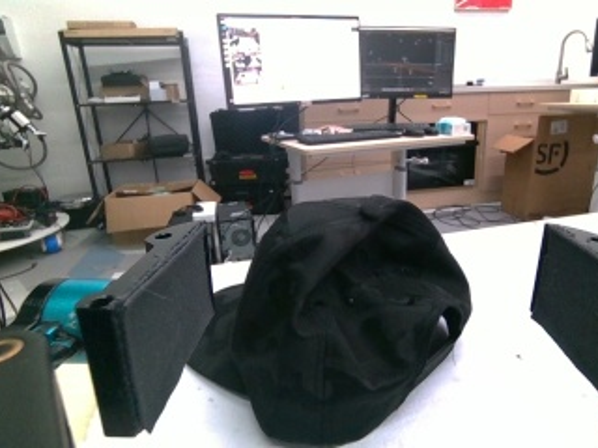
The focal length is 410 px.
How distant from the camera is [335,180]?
203.4cm

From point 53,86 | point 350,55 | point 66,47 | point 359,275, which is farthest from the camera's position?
point 53,86

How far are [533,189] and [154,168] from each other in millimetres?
2670

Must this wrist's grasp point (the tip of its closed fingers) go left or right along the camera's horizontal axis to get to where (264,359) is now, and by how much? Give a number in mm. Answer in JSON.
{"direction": "left", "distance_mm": 39}

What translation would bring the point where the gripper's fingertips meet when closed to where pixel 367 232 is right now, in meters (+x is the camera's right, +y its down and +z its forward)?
(0.025, -0.002, 0.148)

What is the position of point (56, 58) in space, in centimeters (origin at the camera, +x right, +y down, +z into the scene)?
(-163.6, -112.5, 288.6)

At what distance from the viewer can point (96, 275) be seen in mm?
2131

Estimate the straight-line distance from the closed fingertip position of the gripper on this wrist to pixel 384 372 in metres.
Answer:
0.150

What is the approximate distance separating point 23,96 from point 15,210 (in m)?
0.767

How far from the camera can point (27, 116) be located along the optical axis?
258.9cm

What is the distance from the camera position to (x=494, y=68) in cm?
319.3

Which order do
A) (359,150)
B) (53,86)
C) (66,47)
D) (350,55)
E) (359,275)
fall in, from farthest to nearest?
(53,86), (66,47), (350,55), (359,150), (359,275)

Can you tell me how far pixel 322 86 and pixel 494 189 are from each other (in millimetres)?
1785

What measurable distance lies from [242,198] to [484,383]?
2.765 metres

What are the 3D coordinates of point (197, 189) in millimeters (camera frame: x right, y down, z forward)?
(-644, -221, 2657)

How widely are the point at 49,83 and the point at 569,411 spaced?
11.300ft

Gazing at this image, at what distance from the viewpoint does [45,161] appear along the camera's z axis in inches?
118.77

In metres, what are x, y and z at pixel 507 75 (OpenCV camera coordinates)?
(1.733, -1.238, 3.228)

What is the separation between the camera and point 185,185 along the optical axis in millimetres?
2752

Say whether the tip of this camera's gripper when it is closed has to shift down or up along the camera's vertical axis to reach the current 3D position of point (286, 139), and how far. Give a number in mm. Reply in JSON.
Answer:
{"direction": "up", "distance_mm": 374}

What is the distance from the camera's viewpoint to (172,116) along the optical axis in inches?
123.38

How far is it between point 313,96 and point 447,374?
5.447 ft

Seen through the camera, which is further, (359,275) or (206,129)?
(206,129)

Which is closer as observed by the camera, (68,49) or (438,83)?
(438,83)

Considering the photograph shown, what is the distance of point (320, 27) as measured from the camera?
1732 mm

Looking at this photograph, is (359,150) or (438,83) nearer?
(359,150)

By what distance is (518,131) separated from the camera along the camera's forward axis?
9.202 ft
